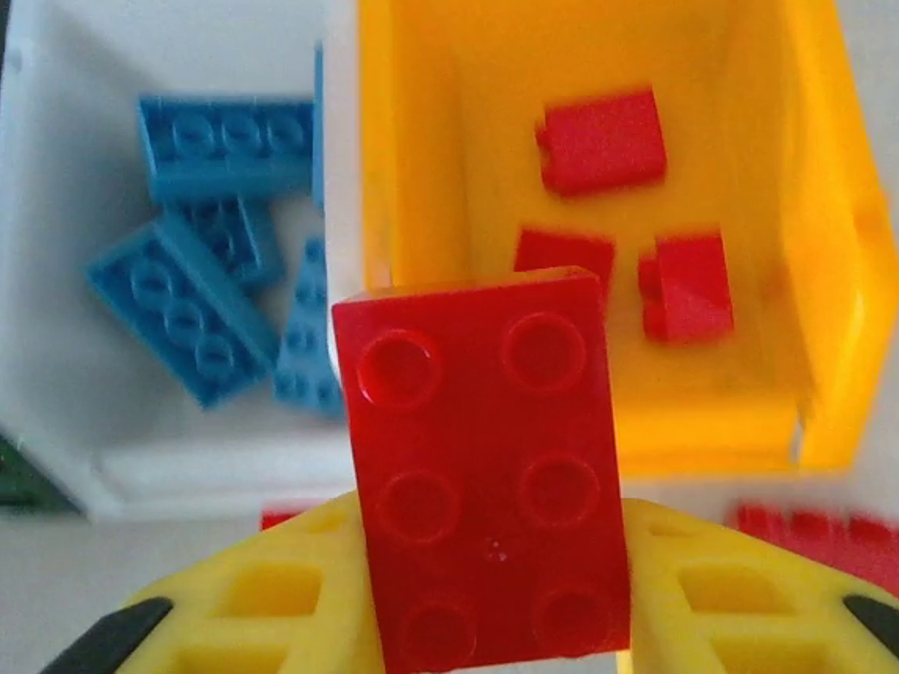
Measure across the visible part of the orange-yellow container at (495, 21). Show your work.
Real span ≈ 12.1 cm
Edge pixels: (363, 200), (880, 189)
Span in the image = √((880 − 363)² + (200 − 189)²) = 517 px
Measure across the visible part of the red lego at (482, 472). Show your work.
Real span ≈ 2.9 cm
Edge pixels: (359, 488), (615, 456)
Span in the image = √((615 − 359)² + (488 − 456)²) = 258 px
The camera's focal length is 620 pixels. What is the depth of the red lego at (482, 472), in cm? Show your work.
Distance from the camera = focal length × real span ÷ span in the image = 620 × 2.9 ÷ 258 = 7.0 cm
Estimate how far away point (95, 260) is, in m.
0.203
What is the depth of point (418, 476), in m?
0.069
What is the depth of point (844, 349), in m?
0.141
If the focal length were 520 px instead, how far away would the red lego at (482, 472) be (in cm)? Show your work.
Distance from the camera = focal length × real span ÷ span in the image = 520 × 2.9 ÷ 258 = 5.8 cm
